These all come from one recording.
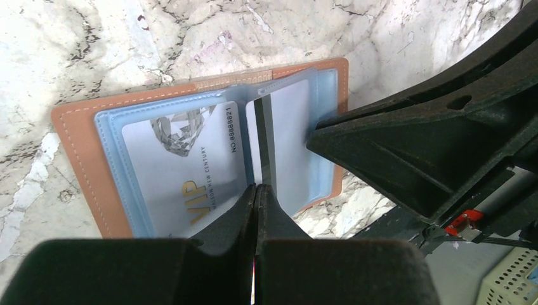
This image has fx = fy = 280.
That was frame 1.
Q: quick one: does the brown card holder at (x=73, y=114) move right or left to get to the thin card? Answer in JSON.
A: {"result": "right"}
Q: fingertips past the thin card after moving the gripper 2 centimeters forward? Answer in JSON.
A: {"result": true}
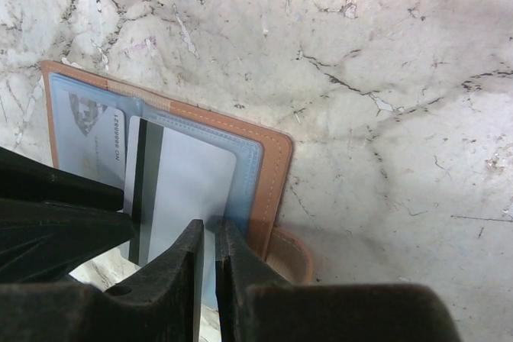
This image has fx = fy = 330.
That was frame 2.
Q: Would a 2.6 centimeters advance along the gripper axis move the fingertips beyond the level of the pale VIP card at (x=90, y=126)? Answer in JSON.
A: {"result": false}
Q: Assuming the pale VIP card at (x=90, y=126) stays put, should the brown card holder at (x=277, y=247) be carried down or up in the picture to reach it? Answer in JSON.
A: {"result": "up"}
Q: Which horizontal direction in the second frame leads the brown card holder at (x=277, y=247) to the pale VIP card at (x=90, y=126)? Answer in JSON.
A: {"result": "left"}
